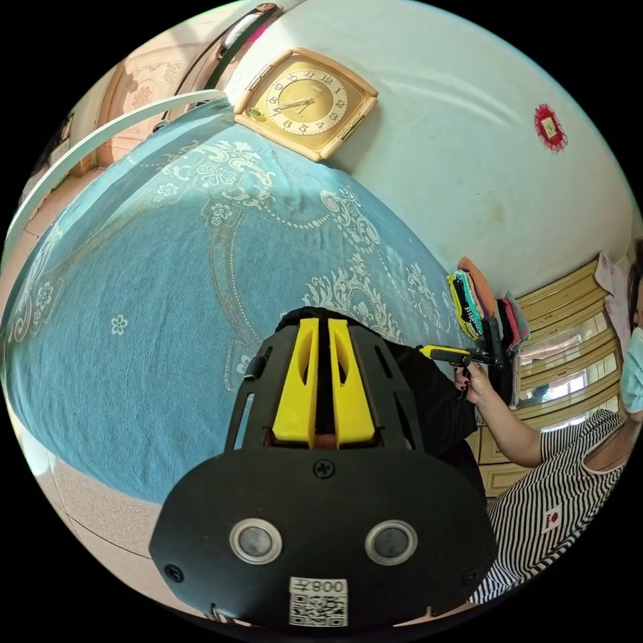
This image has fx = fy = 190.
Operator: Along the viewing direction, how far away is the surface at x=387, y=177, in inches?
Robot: 32.8 in.
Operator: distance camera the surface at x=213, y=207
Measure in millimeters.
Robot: 331 mm.
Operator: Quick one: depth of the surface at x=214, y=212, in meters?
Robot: 0.330 m.
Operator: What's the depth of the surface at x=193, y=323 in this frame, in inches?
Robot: 10.2 in.
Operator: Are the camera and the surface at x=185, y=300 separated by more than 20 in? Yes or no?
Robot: No.
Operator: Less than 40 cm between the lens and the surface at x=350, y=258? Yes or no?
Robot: No.
